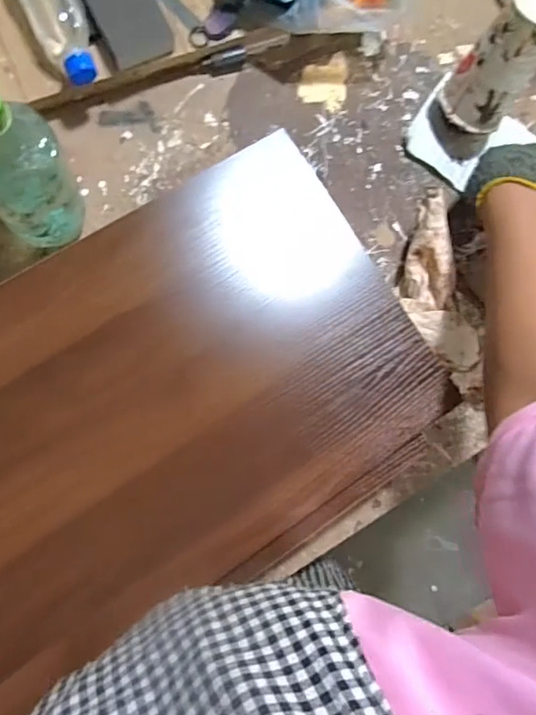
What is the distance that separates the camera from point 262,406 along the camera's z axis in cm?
47.7

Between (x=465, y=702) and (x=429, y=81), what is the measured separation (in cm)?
66.4

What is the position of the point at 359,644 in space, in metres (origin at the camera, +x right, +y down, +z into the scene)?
(0.046, 0.144, 0.266)

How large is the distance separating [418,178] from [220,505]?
1.463 feet

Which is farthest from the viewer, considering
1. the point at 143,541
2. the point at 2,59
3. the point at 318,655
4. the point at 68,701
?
the point at 2,59

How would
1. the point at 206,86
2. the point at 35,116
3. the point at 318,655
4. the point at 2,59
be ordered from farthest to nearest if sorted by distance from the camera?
1. the point at 206,86
2. the point at 2,59
3. the point at 35,116
4. the point at 318,655

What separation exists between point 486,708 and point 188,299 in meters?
0.357

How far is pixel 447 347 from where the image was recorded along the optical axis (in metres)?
0.561

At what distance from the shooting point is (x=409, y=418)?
19.55 inches

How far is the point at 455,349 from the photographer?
0.559m

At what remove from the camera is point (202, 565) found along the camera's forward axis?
46.8cm

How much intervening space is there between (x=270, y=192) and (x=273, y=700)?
39.9 centimetres

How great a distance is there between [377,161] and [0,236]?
1.428 feet

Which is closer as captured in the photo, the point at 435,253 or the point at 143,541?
the point at 143,541

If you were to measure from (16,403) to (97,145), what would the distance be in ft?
0.996

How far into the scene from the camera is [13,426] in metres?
0.453

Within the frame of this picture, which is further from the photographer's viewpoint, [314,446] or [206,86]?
[206,86]

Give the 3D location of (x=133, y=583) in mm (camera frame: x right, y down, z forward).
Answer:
(-119, 198, 460)

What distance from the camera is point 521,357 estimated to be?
40.9 centimetres

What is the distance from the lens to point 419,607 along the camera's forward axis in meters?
1.307

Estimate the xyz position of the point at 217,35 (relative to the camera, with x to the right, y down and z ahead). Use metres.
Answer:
(-0.056, -0.355, 0.573)

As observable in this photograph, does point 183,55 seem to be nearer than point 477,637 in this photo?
No

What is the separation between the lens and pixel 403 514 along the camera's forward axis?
1363 mm
